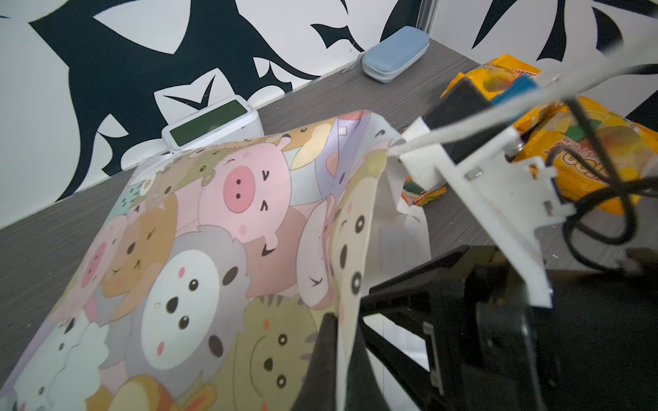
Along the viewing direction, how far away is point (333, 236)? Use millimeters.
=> Looks like 103 millimeters.
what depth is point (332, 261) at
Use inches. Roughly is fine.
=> It's about 4 inches away.
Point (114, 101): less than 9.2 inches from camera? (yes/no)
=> no
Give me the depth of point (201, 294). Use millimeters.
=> I'd estimate 149 millimeters.
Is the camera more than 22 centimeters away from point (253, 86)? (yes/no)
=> yes
